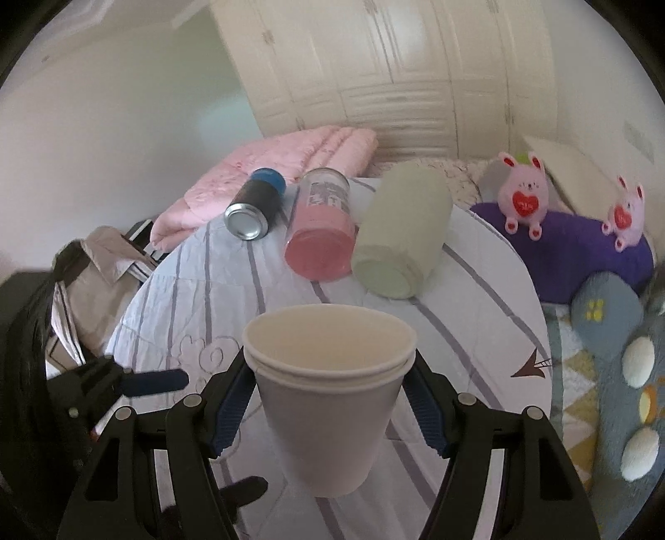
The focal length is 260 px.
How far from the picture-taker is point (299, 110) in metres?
1.647

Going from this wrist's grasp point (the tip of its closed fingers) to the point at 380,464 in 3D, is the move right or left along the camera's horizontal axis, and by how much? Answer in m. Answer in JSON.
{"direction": "right", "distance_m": 0.031}

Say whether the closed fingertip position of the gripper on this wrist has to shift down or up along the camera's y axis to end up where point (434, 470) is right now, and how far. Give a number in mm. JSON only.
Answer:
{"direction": "down", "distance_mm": 74}

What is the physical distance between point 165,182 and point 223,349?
2.614 metres

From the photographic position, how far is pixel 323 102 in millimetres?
1540

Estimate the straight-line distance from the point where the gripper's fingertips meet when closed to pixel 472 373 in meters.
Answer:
0.102

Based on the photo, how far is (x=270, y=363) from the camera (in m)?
0.080

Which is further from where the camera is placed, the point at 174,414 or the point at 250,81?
the point at 250,81

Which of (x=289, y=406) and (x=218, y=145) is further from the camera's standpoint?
(x=218, y=145)

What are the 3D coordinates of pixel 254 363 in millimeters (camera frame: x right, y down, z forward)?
(-26, 28, 86)

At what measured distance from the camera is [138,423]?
60mm

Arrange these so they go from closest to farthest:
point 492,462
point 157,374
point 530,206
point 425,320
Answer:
point 492,462, point 157,374, point 425,320, point 530,206

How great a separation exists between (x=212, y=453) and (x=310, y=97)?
2.068m

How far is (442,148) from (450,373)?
1.823m

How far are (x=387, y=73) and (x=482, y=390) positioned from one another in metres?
1.834

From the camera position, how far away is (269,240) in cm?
32.1

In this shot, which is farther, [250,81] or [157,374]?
[250,81]

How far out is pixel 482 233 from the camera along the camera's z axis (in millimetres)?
228

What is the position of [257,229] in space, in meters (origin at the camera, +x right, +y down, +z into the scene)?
(-0.090, -0.072, 0.318)

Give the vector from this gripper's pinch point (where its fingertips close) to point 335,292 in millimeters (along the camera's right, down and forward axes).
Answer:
(6, -30, 104)

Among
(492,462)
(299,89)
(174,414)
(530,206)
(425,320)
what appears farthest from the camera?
(299,89)

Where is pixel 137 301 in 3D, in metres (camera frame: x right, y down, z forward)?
(-0.304, 0.026, 0.329)

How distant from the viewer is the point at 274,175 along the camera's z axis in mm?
356

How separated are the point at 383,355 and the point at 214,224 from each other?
0.410 meters

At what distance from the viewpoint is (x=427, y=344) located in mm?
172

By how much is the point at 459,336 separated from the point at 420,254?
0.067 metres

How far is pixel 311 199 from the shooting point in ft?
0.768
